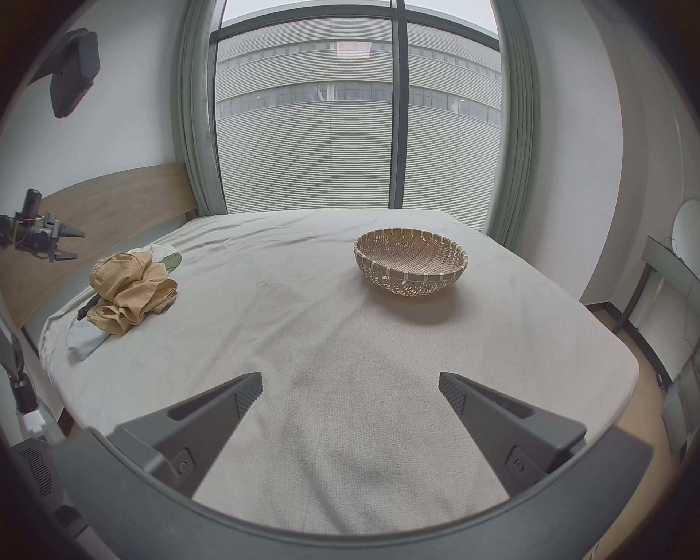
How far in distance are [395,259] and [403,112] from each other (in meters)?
1.192

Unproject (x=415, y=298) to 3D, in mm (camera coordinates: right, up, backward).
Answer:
(143, -39, -394)

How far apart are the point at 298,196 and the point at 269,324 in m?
1.342

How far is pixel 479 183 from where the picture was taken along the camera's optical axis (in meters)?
1.255

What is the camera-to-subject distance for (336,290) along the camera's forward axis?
42.5cm

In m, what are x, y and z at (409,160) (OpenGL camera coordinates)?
(0.443, 0.880, -1.202)

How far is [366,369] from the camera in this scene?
0.255 metres

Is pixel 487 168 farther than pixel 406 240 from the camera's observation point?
Yes

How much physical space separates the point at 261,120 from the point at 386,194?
115.3 cm

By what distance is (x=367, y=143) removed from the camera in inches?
48.21

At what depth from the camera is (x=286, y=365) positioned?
260mm

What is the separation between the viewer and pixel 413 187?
1.309 meters

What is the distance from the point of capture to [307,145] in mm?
1216

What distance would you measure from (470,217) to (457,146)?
0.602 m

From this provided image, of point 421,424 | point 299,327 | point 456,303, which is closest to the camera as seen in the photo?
point 421,424

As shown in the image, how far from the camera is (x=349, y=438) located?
0.176 metres

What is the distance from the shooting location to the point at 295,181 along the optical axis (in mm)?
1351

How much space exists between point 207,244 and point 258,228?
0.261 m

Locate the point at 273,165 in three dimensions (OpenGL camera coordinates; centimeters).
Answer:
(-59.4, 89.7, -127.4)

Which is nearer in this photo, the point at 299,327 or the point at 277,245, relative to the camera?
the point at 299,327

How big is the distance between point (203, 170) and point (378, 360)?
1.695 meters

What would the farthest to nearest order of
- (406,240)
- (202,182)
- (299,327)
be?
(202,182) > (406,240) > (299,327)

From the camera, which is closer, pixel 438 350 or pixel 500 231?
pixel 438 350
